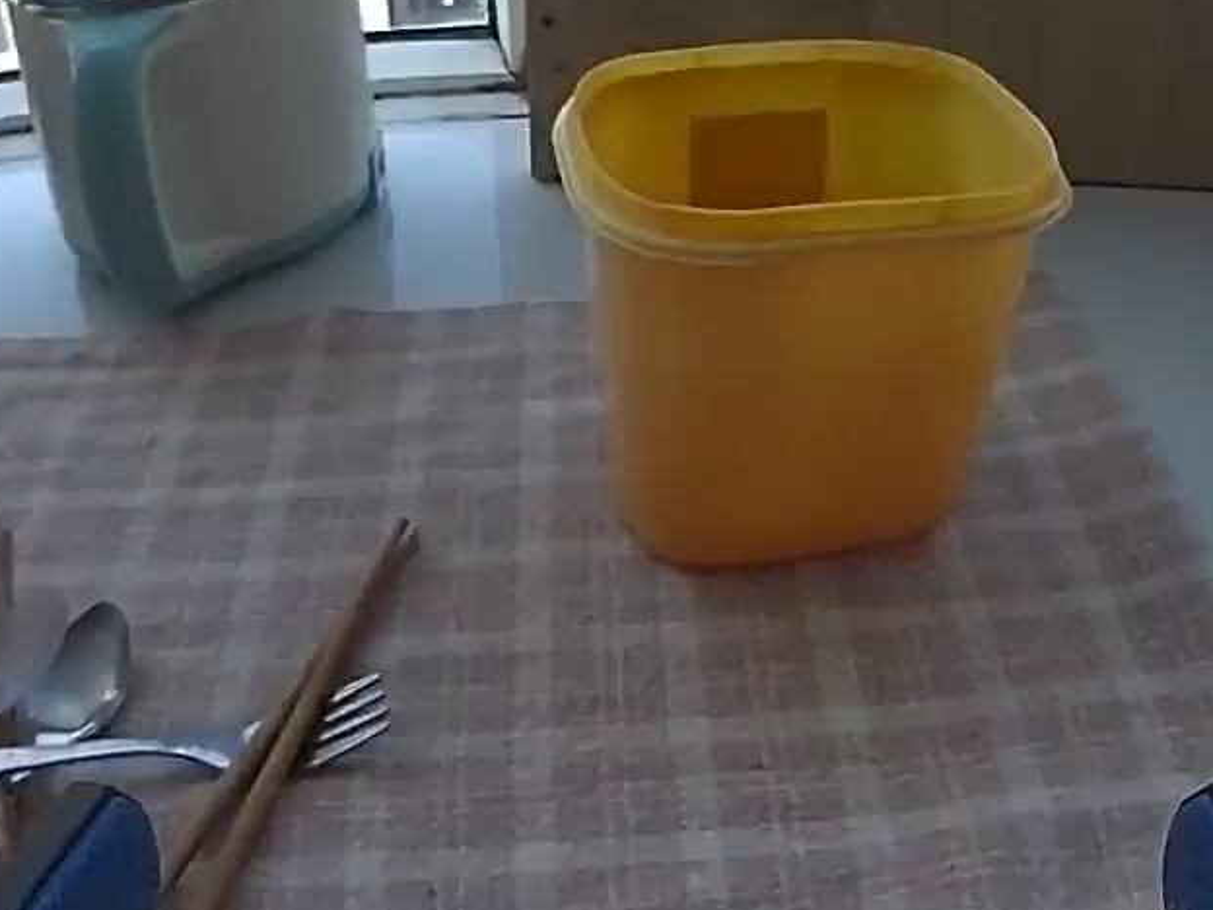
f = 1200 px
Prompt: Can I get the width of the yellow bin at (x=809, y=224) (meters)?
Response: 0.127m

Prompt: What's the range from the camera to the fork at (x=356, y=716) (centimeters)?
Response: 35.0cm

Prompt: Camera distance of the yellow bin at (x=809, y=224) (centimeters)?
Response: 30.3cm

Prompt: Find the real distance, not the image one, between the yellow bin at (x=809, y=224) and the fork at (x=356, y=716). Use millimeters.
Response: 197mm

